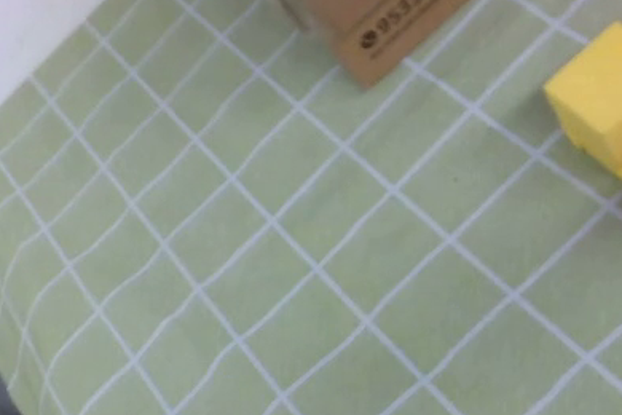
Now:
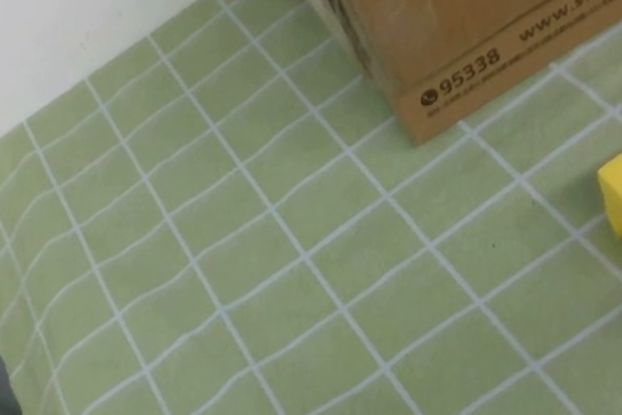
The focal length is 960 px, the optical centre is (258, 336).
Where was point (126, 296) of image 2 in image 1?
[103, 289]
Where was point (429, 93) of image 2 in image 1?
[368, 35]
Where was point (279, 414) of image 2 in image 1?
[270, 383]
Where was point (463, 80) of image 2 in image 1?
[400, 16]
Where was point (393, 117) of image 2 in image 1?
[337, 65]
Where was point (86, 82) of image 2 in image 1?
[31, 79]
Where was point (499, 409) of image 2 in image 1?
[485, 344]
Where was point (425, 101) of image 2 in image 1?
[365, 44]
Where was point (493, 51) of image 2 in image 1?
out of view
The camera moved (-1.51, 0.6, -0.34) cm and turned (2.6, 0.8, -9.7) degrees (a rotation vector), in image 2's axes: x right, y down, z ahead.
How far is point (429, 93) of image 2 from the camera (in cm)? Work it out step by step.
In image 1: (368, 35)
Lens distortion: small
Without the rotation = (368, 35) rotated by (-2.6, -0.8, 9.7) degrees = (398, 104)
Parallax in x = 398 - 429 = -31 px
Pixels from centre = 398 - 258 = 140 px
Depth = (focal length * move right - pixels from centre * move ahead) / parallax = (960 * (-1.51) - 140 * (-0.34)) / (-31) = (-1449.6 - (-47.6)) / (-31) = -1402 / (-31) = 45.2 cm
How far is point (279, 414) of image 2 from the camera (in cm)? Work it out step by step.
In image 1: (270, 383)
Lens distortion: small
Without the rotation = (270, 383) rotated by (-2.6, -0.8, 9.7) degrees = (245, 427)
Parallax in x = 245 - 279 = -34 px
Pixels from centre = 245 - 258 = -13 px
Depth = (focal length * move right - pixels from centre * move ahead) / parallax = (960 * (-1.51) - (-13) * (-0.34)) / (-34) = (-1449.6 - 4.42) / (-34) = -1454.02 / (-34) = 42.8 cm
